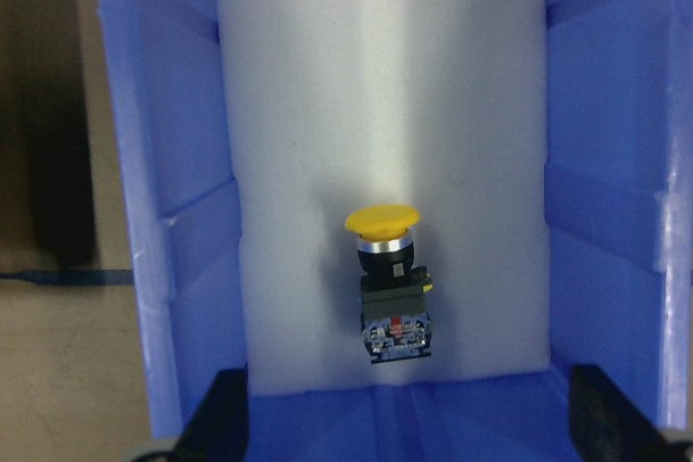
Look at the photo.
How far must I push the gripper forward so the fingertips line up with the yellow-capped button at <387, 281>? No need to be exact.
11cm

